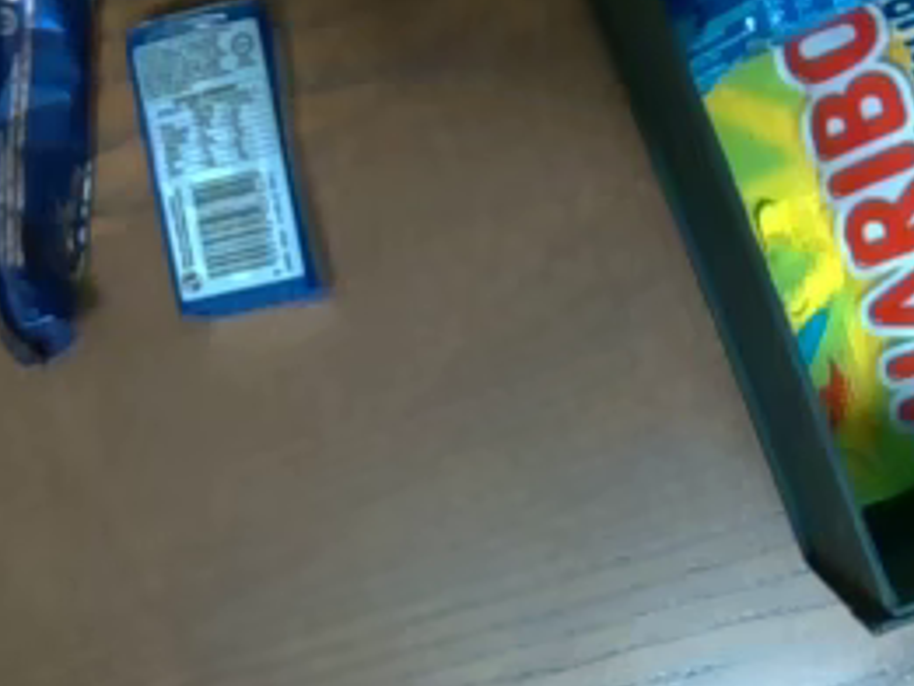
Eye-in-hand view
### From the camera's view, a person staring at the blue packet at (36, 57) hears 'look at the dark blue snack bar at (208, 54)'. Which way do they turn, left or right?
Right

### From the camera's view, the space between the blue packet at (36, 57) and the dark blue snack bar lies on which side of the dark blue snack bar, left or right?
Left

